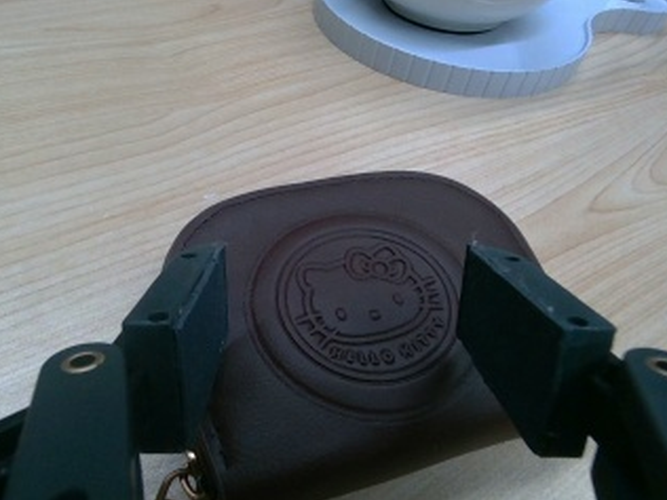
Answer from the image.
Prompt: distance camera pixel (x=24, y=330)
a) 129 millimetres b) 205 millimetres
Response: a)

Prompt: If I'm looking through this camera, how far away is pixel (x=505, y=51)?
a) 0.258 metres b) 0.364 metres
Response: a)

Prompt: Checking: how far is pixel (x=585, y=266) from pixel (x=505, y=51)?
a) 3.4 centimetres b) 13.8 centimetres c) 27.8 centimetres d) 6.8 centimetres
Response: b)

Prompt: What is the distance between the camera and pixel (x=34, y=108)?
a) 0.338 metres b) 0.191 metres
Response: b)

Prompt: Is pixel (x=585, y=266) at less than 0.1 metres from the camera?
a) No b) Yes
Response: a)

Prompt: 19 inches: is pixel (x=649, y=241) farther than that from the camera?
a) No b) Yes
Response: a)

